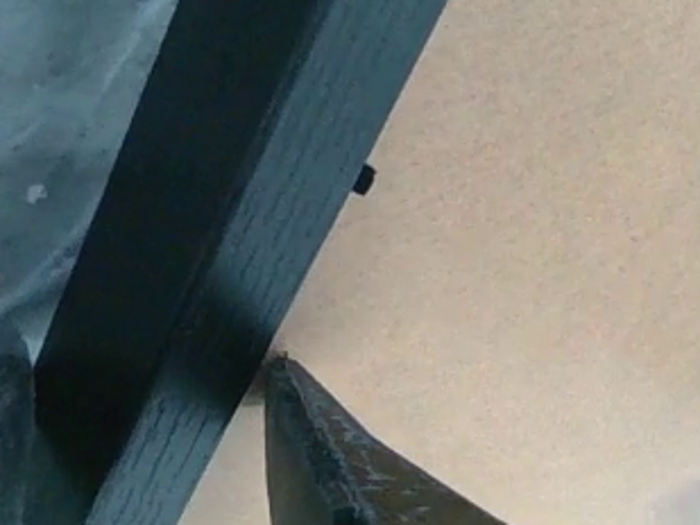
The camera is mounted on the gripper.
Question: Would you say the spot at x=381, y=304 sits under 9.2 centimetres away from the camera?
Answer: no

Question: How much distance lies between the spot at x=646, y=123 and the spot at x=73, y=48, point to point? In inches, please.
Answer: roughly 4.9 inches

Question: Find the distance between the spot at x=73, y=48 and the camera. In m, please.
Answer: roughly 0.119 metres

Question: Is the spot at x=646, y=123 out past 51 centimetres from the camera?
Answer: no

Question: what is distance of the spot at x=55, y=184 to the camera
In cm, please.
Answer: roughly 13.0 centimetres

